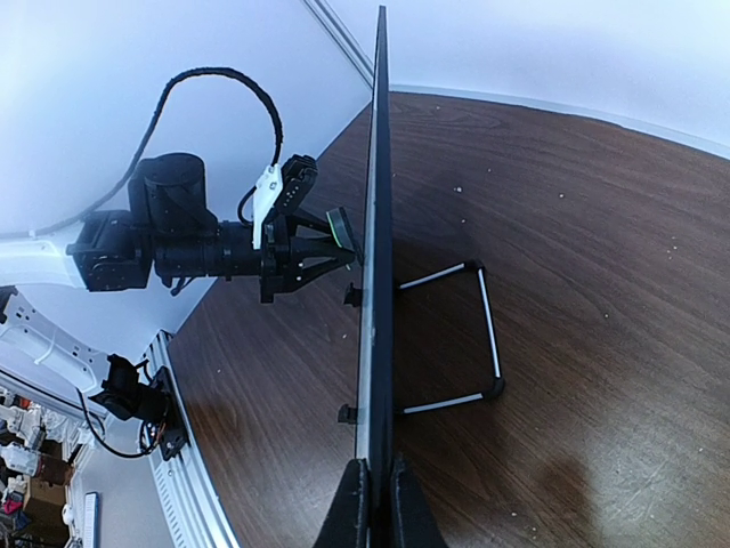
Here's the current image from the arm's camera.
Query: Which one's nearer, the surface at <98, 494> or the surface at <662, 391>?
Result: The surface at <662, 391>.
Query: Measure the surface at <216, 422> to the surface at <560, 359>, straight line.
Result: 470 mm.
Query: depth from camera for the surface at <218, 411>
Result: 525 mm.
